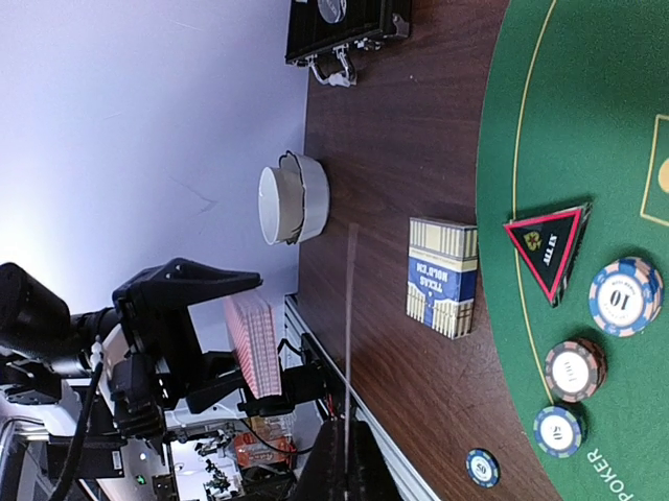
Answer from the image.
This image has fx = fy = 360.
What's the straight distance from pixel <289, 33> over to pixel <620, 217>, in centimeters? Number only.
53.9
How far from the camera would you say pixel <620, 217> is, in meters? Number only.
0.154
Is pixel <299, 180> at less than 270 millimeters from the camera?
No
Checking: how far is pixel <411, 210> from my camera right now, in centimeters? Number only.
33.7
